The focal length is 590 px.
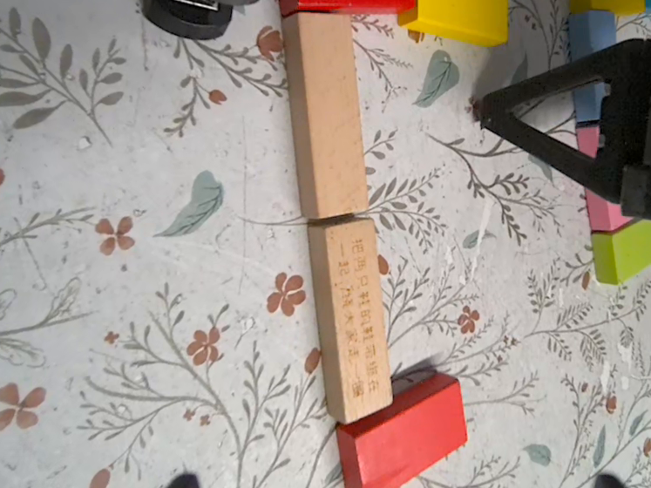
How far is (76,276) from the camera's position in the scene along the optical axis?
0.199m

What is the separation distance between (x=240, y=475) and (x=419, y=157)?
0.145m

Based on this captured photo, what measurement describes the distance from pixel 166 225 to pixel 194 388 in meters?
0.056

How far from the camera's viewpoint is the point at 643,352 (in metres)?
0.384

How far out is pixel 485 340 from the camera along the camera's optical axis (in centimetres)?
30.2

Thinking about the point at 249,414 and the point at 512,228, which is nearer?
the point at 249,414

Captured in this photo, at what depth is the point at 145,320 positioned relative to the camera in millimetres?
212

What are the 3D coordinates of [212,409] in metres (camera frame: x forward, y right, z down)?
(0.227, -0.039, 0.055)

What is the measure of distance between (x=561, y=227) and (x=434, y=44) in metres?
0.132

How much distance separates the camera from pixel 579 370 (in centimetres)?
34.6

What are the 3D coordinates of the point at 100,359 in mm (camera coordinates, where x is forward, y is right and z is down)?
(206, -71, 34)

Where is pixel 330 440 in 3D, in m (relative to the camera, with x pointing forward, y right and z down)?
(0.256, 0.004, 0.075)

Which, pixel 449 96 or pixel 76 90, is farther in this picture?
pixel 449 96

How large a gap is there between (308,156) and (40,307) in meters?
0.100

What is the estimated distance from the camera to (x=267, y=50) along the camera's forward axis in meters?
0.227

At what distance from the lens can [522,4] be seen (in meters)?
0.302

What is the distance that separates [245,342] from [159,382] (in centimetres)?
3.2

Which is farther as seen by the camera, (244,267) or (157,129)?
(244,267)

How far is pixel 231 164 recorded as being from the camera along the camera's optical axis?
0.223m

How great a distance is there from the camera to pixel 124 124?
20.3cm

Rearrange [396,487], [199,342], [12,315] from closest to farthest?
[12,315], [199,342], [396,487]

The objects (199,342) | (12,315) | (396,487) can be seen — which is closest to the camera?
(12,315)

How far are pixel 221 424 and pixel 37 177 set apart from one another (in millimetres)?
103
